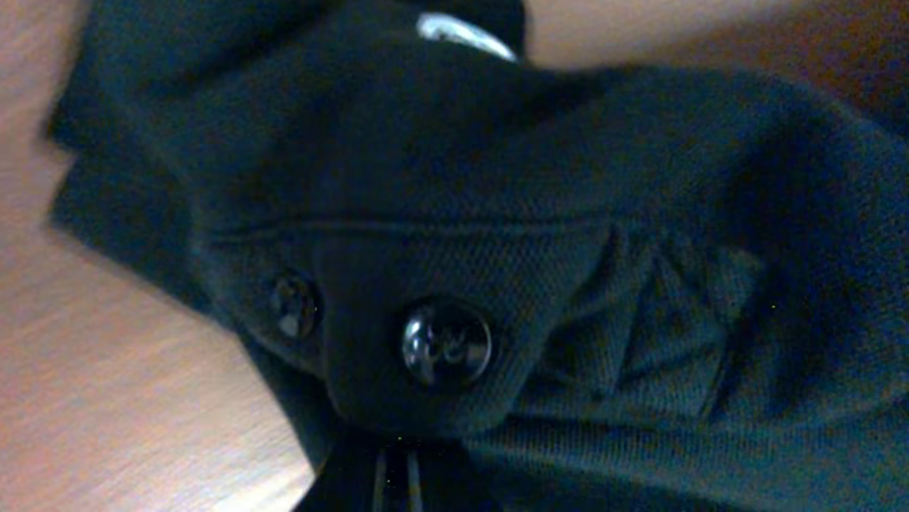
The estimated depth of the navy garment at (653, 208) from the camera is 0.121 m.
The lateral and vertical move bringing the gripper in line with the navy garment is 0.059 m to the right and 0.023 m up.
